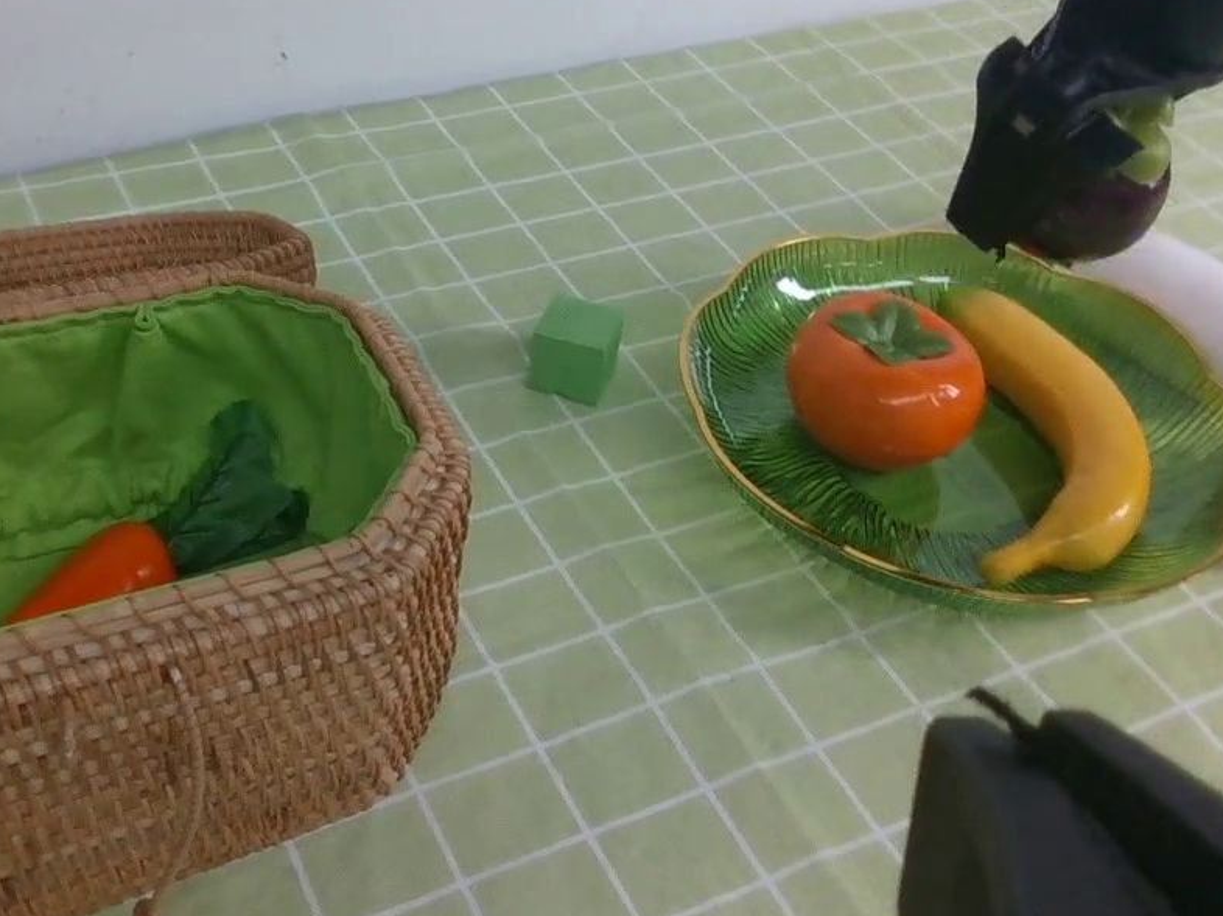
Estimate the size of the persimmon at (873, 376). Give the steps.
Actual size ~ 8.1 cm
Edges: (803, 323), (962, 442)
Apparent size = sqrt((962 - 803)**2 + (442 - 323)**2) = 199 px
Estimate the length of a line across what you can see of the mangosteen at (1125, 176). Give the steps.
Actual size ~ 5.9 cm
Edges: (1063, 264), (1174, 108)
Apparent size = sqrt((1174 - 1063)**2 + (264 - 108)**2) = 191 px
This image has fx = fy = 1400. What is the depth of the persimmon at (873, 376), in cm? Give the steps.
Depth = focal length * actual size / apparent size = 1400 * 8.1 / 199 = 57.0 cm
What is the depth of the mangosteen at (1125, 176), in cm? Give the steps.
Depth = focal length * actual size / apparent size = 1400 * 5.9 / 191 = 43.2 cm
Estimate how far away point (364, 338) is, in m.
0.469
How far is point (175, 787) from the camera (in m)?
0.423
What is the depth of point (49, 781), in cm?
39.6
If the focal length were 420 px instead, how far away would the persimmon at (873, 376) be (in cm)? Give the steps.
Depth = focal length * actual size / apparent size = 420 * 8.1 / 199 = 17.1 cm
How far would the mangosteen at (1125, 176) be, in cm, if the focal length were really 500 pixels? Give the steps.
Depth = focal length * actual size / apparent size = 500 * 5.9 / 191 = 15.4 cm
